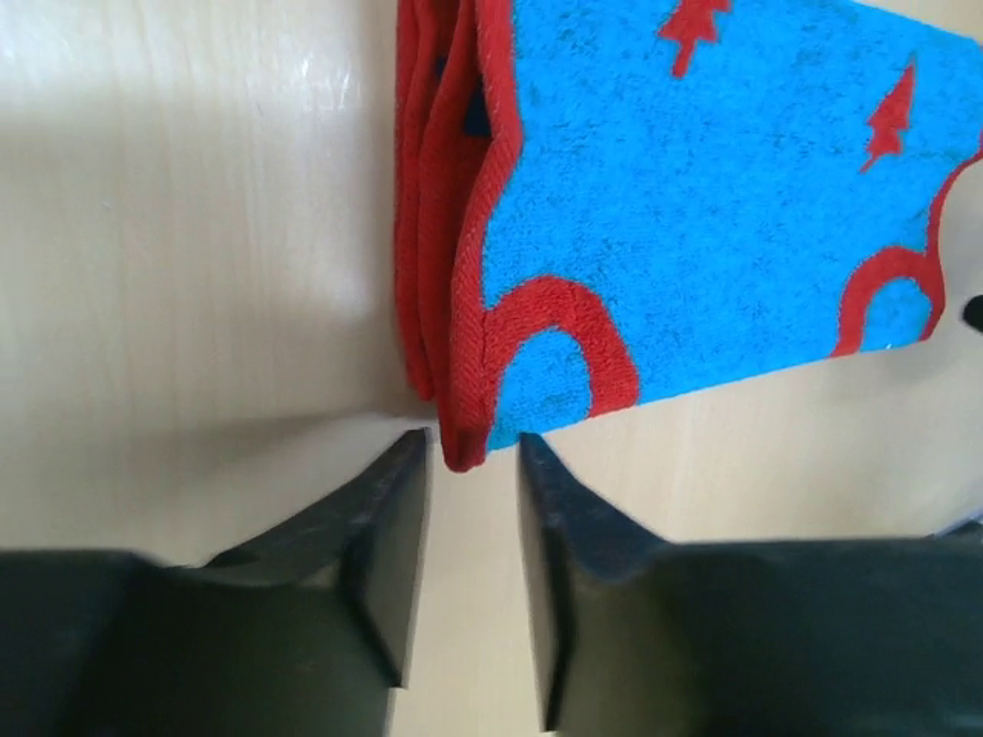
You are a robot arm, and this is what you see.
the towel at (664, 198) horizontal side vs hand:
Right
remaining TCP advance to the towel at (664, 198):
73 mm
